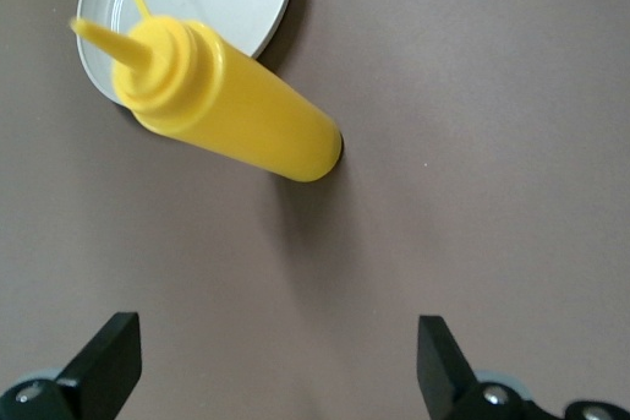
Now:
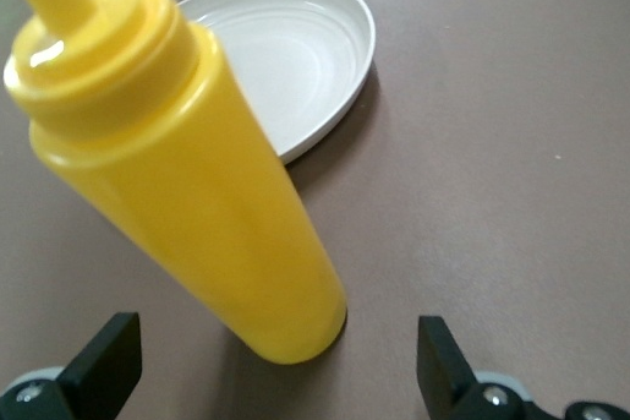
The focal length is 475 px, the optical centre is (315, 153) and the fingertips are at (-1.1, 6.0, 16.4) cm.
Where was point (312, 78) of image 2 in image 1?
out of view
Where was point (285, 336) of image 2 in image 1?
[309, 165]
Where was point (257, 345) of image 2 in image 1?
[294, 176]
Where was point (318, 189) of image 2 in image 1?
[291, 59]
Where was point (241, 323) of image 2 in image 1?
[281, 167]
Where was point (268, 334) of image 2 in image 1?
[298, 168]
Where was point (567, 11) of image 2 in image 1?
out of view
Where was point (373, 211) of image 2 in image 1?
[336, 61]
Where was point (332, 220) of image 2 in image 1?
[310, 78]
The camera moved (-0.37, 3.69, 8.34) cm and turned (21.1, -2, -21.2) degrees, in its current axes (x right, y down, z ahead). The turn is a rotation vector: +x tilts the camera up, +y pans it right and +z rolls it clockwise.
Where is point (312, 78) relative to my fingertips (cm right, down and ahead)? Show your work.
In image 1: out of view, so can't triangulate
Depth ≈ 29.5 cm
Right of the camera = (x - centre x) * depth / focal length = (312 - 315) * 29.5 / 475 = -0.2 cm
Down from the camera = (y - centre y) * depth / focal length = (78 - 153) * 29.5 / 475 = -4.7 cm
Offset = (right, down, depth) - fingertips = (-0.2, -4.7, 29.5) - (-1.1, 6.0, 16.4) = (0.9, -10.7, 13.1) cm
Between the fingers? no
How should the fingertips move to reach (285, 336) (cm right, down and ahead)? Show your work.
In image 1: (309, 165)
Lens distortion: small, but there's too little parallax to triangulate reliably
Depth ≈ 16.8 cm
Right of the camera = (x - centre x) * depth / focal length = (285 - 315) * 16.8 / 475 = -1.1 cm
Down from the camera = (y - centre y) * depth / focal length = (336 - 153) * 16.8 / 475 = 6.5 cm
Offset = (right, down, depth) - fingertips = (-1.1, 6.5, 16.8) - (-1.1, 6.0, 16.4) = (0.0, 0.5, 0.4) cm
Between the fingers? yes
